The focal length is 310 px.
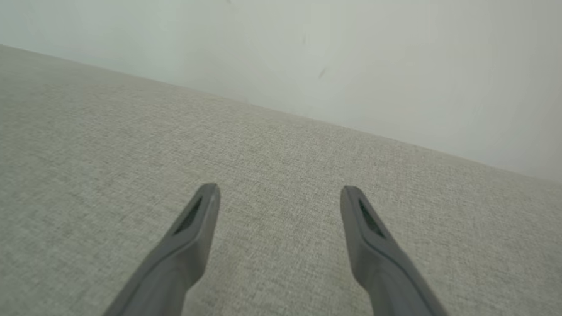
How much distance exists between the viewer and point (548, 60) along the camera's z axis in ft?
1.11

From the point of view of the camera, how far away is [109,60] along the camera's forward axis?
0.57m

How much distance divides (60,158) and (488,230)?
9.86 inches

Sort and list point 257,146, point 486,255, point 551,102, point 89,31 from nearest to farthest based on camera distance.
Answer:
point 486,255 → point 257,146 → point 551,102 → point 89,31

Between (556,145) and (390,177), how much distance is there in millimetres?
329

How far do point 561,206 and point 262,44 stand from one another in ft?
1.26

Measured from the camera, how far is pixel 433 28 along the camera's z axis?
1.189ft

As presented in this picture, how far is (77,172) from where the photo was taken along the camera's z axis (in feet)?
0.56

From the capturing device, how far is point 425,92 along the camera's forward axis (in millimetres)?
405

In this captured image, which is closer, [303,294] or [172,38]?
[303,294]

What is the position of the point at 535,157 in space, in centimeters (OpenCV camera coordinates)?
(33.8, 0.0, 39.8)

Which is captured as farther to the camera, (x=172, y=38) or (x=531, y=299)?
(x=172, y=38)

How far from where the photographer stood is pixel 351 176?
8.05 inches

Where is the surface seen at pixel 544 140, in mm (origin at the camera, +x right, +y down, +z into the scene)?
(338, -22, 383)

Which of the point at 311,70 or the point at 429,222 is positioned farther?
the point at 311,70

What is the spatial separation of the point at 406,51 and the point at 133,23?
43.5cm

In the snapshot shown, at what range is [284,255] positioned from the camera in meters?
0.15

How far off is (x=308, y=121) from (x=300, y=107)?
21.2 centimetres

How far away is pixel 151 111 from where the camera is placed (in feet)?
0.81

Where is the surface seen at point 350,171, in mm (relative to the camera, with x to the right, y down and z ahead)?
(47, 9, 208)

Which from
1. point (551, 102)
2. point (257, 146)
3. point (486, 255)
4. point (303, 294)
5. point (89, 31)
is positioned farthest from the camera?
point (89, 31)

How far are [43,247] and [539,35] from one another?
0.47 meters

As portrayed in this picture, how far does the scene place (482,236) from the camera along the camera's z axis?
0.17m
